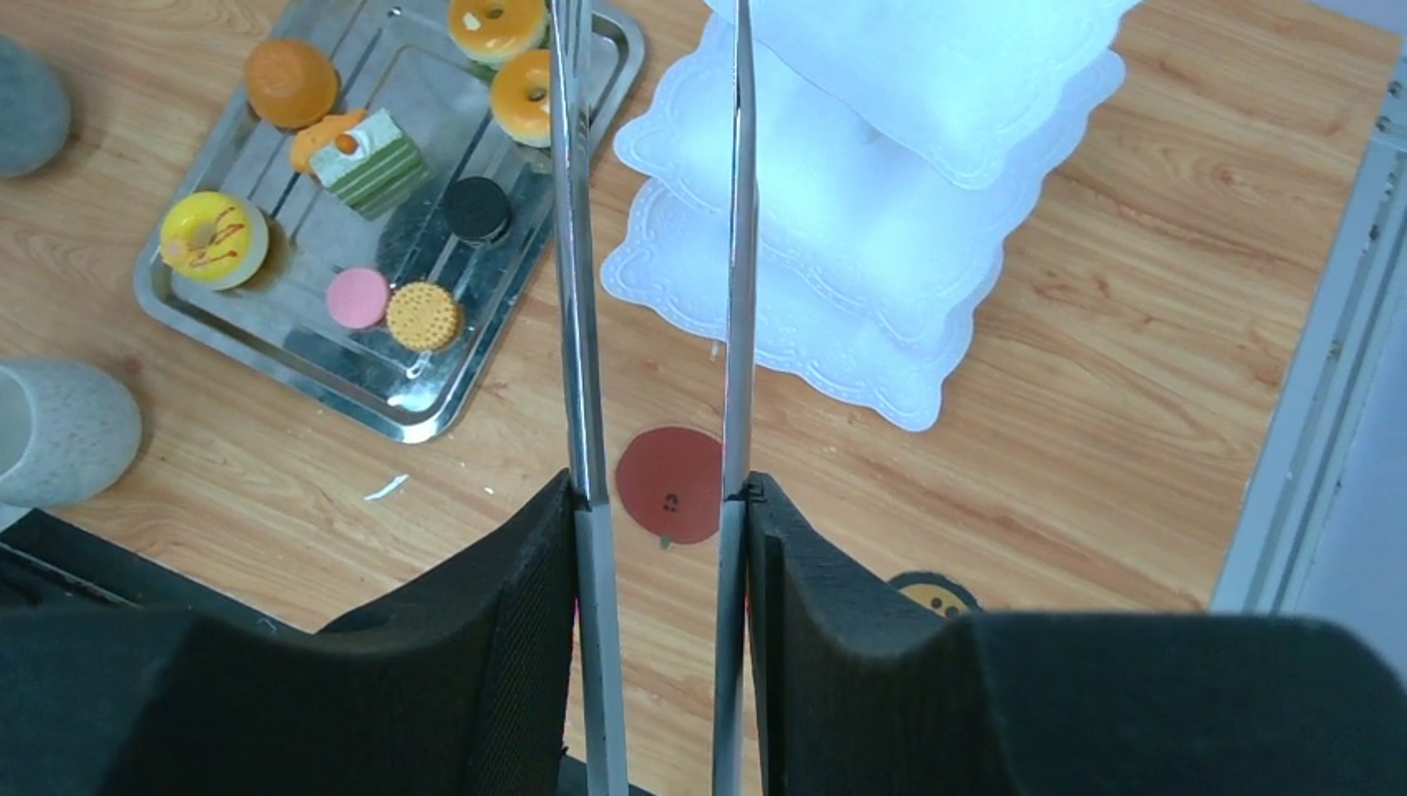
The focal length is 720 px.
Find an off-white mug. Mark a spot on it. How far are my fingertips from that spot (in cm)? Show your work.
Where the fingertips would meet: pixel (668, 488), depth ≈ 14.9 cm
Off-white mug: pixel (70, 418), depth ≈ 43.1 cm
Forward = object depth - fingertip depth = 43.1 - 14.9 = 28.2 cm
Right of the fingertips ≈ -37.6 cm
Down from the fingertips ≈ -0.4 cm
Straight-line distance = √(forward² + right² + down²) = √(28.2² + (-37.6)² + (-0.4)²) = 47.0 cm
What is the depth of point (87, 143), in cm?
52.6
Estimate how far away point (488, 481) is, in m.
0.49
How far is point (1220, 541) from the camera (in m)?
0.48
